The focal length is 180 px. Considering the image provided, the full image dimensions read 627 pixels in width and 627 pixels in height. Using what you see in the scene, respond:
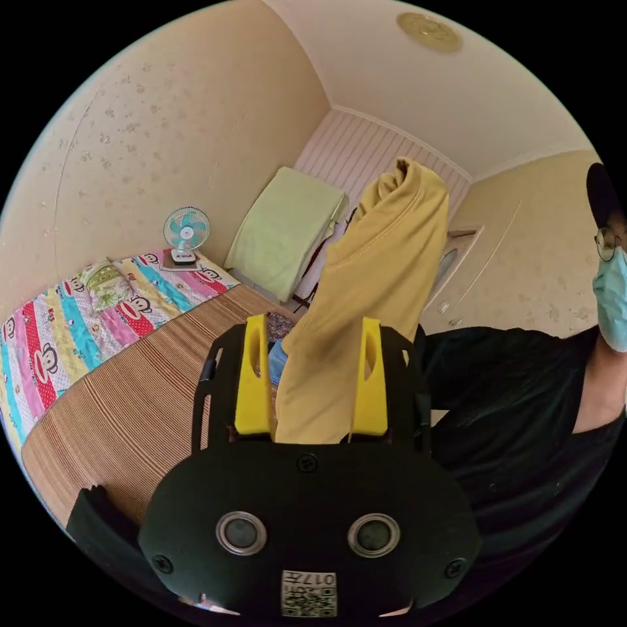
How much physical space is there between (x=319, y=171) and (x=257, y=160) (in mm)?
868

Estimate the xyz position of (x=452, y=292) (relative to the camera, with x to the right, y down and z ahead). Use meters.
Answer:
(1.123, -0.223, 1.260)

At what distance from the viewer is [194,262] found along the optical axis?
1260mm

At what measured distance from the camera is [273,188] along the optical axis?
180.9 centimetres

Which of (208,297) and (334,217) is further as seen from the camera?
(334,217)

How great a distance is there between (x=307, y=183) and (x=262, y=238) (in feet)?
2.785

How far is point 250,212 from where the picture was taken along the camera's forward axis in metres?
1.888

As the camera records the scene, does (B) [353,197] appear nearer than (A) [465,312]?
No

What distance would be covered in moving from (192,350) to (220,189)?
1.504 metres

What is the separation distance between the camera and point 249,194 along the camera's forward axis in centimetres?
170.0

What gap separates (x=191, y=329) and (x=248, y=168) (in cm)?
168.0

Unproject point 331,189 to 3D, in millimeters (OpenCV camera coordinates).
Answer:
(179, -1499, 1802)

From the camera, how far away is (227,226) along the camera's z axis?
1.738 meters

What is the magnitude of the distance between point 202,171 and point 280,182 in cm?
100.6

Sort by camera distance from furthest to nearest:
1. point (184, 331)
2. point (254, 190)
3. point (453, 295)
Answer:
point (254, 190) > point (453, 295) > point (184, 331)

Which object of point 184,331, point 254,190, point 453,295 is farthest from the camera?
point 254,190

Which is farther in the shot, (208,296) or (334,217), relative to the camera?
(334,217)

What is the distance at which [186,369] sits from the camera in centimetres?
68.7

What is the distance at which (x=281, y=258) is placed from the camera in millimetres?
2081

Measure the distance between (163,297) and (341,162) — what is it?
2448 mm

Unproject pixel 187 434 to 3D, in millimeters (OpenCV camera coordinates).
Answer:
(-477, 421, 502)

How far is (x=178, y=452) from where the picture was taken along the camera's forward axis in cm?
43.3

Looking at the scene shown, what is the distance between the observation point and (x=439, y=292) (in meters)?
1.490
